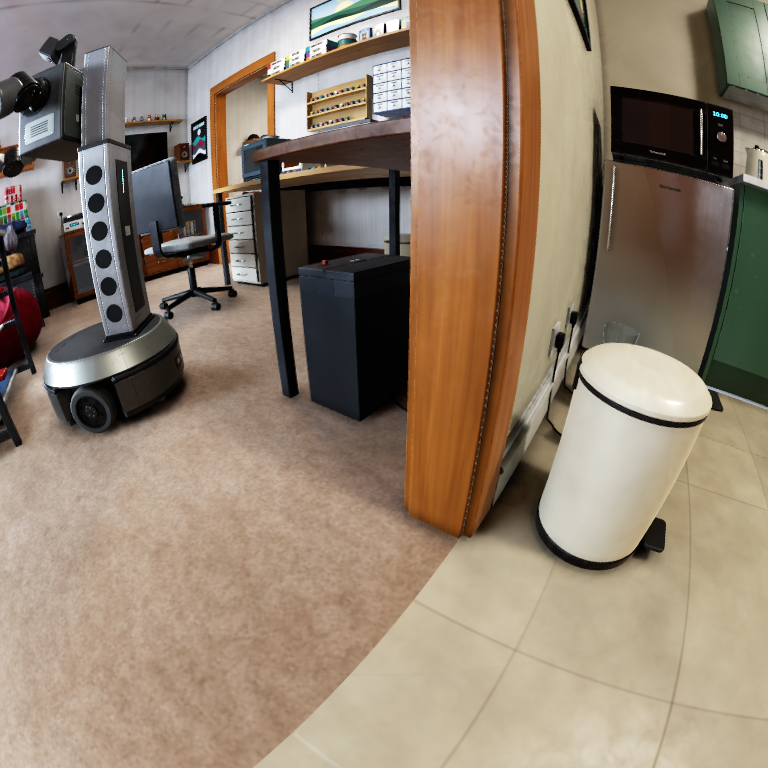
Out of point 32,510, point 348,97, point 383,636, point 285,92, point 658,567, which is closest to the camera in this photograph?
point 383,636

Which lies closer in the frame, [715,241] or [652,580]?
[652,580]

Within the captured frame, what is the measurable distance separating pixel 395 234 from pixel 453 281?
136.1 centimetres

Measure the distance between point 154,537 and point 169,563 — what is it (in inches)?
3.47

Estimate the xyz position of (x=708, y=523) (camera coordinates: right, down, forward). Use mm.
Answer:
(783, 337, 601)

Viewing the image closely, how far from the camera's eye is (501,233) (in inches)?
16.19

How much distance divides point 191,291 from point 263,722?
2387mm

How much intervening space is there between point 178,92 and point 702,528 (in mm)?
5721

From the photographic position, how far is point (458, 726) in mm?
350

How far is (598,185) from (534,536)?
1614mm

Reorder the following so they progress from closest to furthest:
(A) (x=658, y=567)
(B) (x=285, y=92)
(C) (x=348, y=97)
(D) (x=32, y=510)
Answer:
(A) (x=658, y=567) < (D) (x=32, y=510) < (C) (x=348, y=97) < (B) (x=285, y=92)

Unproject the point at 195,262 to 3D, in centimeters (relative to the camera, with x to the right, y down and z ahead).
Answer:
(-220.8, -142.3, 378.1)

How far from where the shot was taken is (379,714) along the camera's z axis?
14.71 inches

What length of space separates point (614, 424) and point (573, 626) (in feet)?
1.153

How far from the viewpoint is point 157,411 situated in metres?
1.083

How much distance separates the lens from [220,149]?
3.261 m

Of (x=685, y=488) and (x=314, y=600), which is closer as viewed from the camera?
(x=314, y=600)

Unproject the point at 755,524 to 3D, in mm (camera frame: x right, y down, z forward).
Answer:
(956, 362, 552)

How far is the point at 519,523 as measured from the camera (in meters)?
0.696

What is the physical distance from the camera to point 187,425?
3.334ft

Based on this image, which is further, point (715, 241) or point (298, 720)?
point (715, 241)

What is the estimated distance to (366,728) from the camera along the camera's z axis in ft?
1.159

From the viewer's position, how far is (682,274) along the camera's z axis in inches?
41.47
